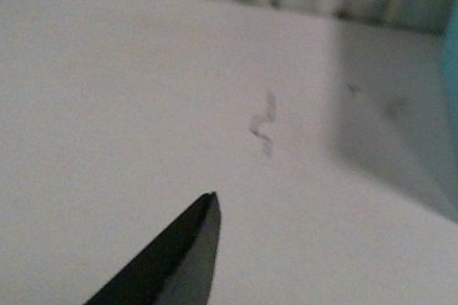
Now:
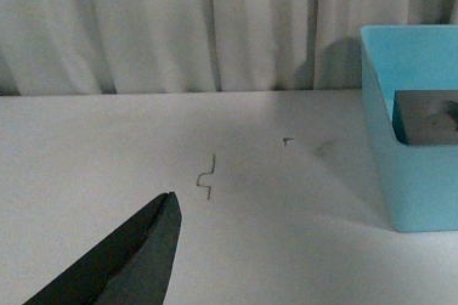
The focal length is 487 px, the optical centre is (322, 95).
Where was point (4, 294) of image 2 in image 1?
out of view
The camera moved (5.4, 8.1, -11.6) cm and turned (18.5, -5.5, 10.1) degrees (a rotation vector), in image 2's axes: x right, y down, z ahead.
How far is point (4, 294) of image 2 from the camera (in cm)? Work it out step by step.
Same point in image 1: out of view, so can't triangulate
Depth ≈ 37.6 cm
